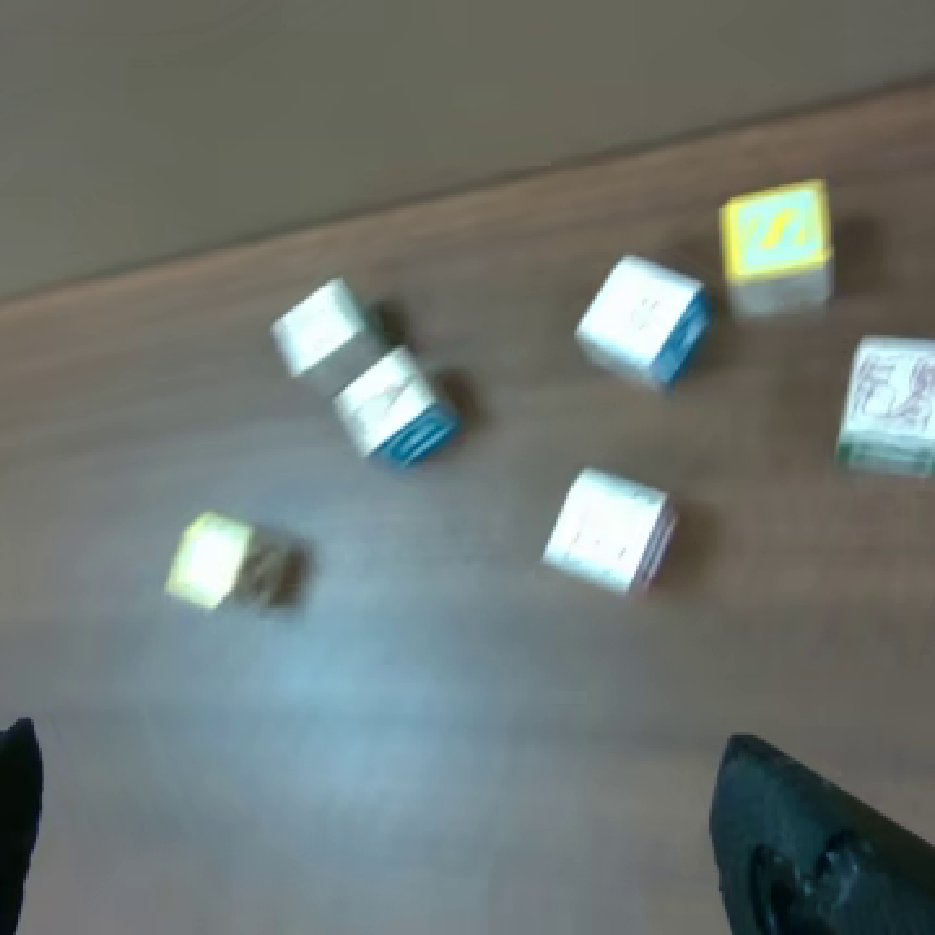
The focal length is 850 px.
Robot, how far are your fingertips from the blue-faced cube at (640, 328) (inches)? Answer in JSON.
=> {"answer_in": 9.1}
Give me the in-plane correction for aiming the gripper at the cream hammer cube at (775, 222). Report lengths in inches. Answer in JSON. Positive means right and up.
=> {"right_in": 5.2, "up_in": 1.1}
How far forward, along the gripper's axis, is the cream hammer cube at (775, 222) from the tips of the jaws (inches)? Answer in JSON.
=> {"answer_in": 8.5}
How big is the sideways gap from the hand to the white cube at (611, 531), and which way (inches)? Answer in JSON. Count right as positive.
=> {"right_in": 3.0}
How much reach is still needed along the approach axis to get level with the white cube at (611, 531) (inches)? Answer in JSON.
=> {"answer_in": 6.8}
